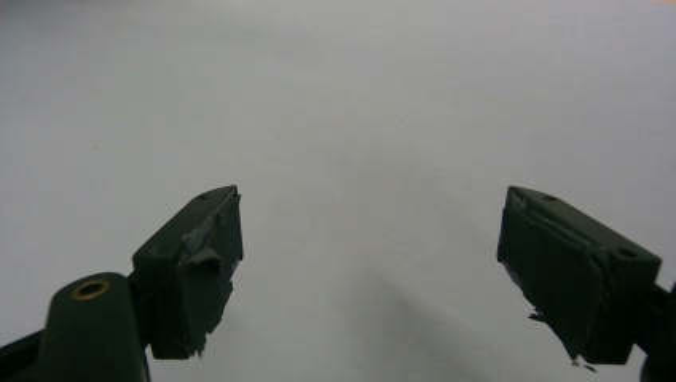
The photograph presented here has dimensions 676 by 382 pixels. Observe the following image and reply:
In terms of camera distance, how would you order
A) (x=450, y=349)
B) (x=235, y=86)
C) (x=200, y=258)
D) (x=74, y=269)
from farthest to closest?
(x=235, y=86) > (x=74, y=269) > (x=450, y=349) > (x=200, y=258)

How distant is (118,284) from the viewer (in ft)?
0.218

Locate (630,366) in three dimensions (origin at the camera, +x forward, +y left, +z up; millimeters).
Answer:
(102, -87, -52)

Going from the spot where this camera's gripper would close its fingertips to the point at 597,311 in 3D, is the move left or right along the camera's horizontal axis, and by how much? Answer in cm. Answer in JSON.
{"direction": "right", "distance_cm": 4.0}

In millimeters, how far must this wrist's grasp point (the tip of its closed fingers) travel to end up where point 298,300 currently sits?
52

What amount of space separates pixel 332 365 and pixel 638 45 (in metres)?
0.301

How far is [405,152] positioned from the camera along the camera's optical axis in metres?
0.187

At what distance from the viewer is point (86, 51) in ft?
0.829

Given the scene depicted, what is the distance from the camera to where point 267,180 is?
6.97 inches

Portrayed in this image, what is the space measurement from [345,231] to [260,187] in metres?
0.049

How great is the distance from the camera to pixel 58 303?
0.062 m

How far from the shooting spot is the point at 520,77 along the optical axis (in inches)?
8.96

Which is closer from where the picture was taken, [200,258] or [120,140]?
[200,258]

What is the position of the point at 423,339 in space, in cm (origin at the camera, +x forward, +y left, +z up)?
(12.9, -3.2, -5.6)

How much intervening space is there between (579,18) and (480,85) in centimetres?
13.3

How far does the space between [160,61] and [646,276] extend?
0.279 meters

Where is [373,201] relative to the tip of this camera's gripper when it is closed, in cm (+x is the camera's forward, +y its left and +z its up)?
(5.6, -0.9, 0.1)

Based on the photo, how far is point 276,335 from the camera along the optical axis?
0.429ft

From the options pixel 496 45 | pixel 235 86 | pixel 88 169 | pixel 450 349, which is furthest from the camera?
pixel 496 45

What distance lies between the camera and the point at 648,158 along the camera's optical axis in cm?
18.1

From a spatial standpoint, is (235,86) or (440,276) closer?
(440,276)

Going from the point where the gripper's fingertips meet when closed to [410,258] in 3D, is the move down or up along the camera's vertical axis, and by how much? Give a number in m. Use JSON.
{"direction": "down", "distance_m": 0.023}

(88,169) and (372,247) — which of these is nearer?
(372,247)

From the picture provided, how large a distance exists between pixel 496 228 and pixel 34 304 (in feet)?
0.649

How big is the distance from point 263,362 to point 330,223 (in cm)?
6.4

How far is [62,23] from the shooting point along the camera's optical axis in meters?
0.280

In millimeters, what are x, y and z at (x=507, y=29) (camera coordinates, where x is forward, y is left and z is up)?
(266, -132, 125)
